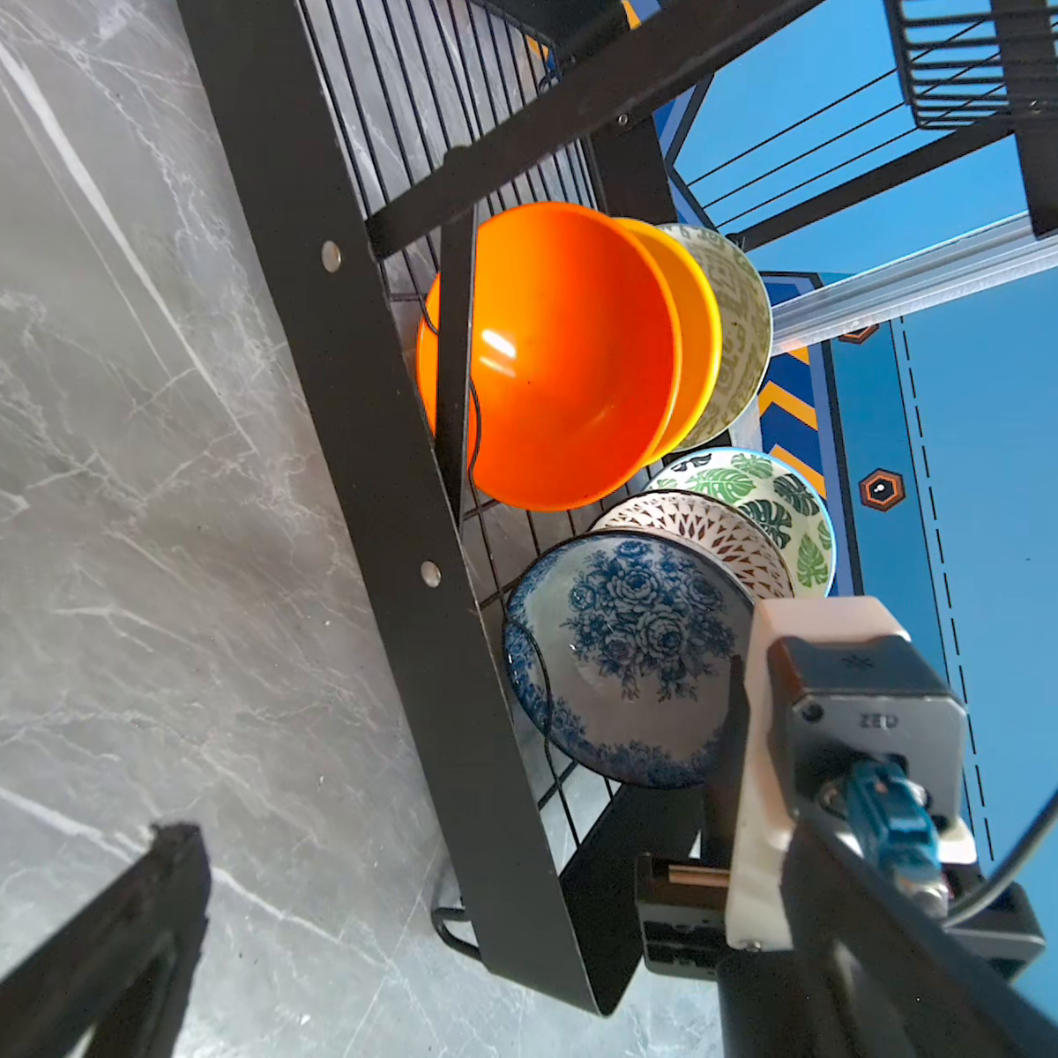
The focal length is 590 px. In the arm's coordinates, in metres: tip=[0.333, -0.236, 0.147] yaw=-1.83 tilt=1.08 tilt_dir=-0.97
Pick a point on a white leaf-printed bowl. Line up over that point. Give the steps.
White leaf-printed bowl: at (766, 500)
Spot straight below the gripper: (160, 782)
Offset right in the picture ≈ 0.310 m
Offset up in the picture ≈ 0.136 m
Picture right, in the arm's axes = (cos(yaw), sin(yaw)) = (cos(-1.83), sin(-1.83)) = (-0.256, -0.967)
Picture up, in the arm's axes = (-sin(yaw), cos(yaw)) = (0.967, -0.256)
Move = offset right * picture right + offset up * picture up = 0.310 * (-0.256, -0.967) + 0.136 * (0.967, -0.256) = (0.052, -0.335) m
New position = tip + move = (0.333, -0.236) + (0.052, -0.335) = (0.385, -0.571) m
Distance to move = sqrt(0.052^2 + (-0.335)^2) = 0.339 m
Already lined up (within 0.02 m)? 0.339 >= 0.02, so no
